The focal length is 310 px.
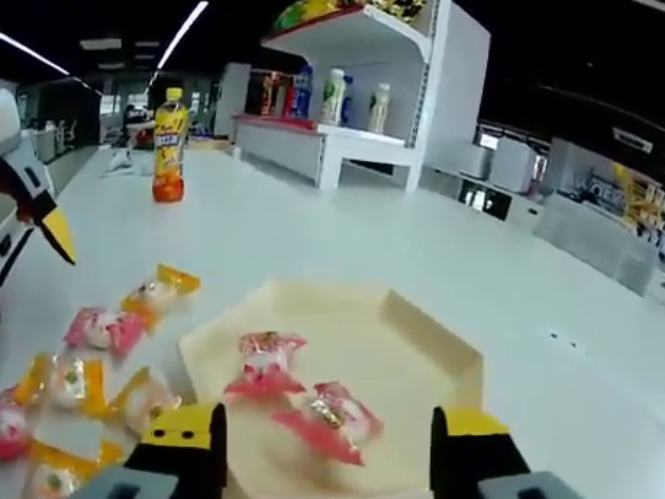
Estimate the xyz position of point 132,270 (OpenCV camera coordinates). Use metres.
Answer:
(-0.223, 0.021, 0.289)

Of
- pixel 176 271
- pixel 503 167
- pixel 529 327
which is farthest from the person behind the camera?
pixel 503 167

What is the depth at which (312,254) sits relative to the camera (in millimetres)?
405

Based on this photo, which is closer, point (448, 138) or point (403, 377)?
point (403, 377)

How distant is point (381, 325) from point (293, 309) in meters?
0.081

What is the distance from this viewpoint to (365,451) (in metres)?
0.151

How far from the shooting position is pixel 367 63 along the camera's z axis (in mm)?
952

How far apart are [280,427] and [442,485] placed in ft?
0.379

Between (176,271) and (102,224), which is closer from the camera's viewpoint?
(176,271)

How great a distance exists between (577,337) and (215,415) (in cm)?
43.8

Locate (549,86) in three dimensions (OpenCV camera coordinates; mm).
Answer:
(3074, -2349, 3056)

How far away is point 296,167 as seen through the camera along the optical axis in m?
0.865

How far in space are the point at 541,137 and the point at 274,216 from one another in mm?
5090

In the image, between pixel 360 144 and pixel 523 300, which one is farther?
pixel 360 144

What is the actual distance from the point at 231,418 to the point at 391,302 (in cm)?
17.4

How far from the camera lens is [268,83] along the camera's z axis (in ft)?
3.743

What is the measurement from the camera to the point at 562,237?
77.7 centimetres

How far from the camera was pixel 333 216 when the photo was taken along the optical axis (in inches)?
22.59

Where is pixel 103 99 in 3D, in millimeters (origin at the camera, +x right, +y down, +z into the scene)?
(-3851, -2606, 3633)

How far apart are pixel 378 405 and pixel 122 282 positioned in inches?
10.79

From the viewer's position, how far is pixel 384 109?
0.907 m

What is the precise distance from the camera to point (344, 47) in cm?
94.7

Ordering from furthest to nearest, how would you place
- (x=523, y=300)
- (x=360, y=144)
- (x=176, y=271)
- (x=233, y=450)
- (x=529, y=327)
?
1. (x=360, y=144)
2. (x=523, y=300)
3. (x=529, y=327)
4. (x=176, y=271)
5. (x=233, y=450)
